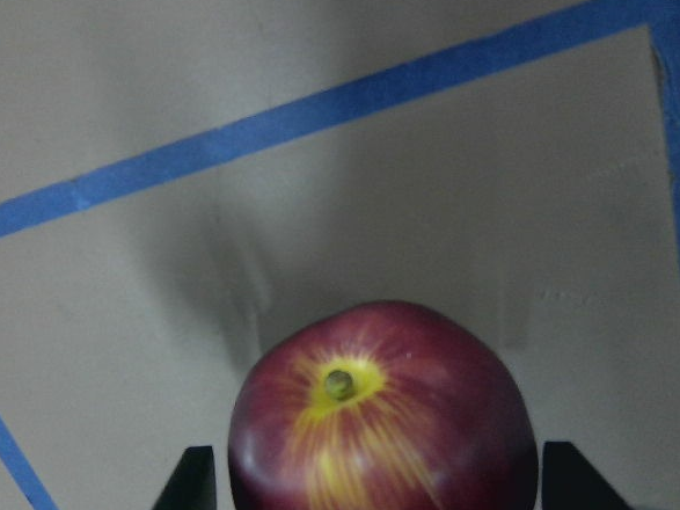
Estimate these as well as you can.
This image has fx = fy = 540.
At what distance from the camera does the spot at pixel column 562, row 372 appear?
16.9 centimeters.

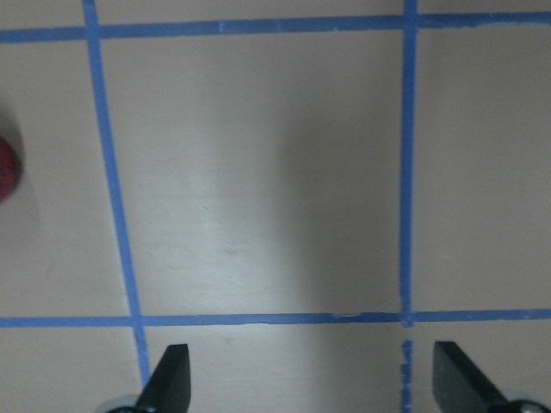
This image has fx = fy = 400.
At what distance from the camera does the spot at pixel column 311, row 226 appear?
33.2 centimeters.

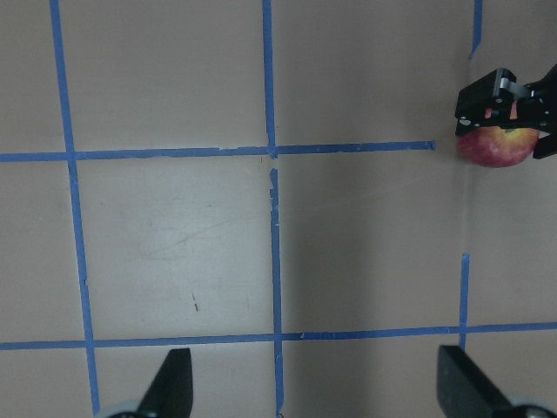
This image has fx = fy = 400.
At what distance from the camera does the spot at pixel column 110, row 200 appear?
48.7 centimeters.

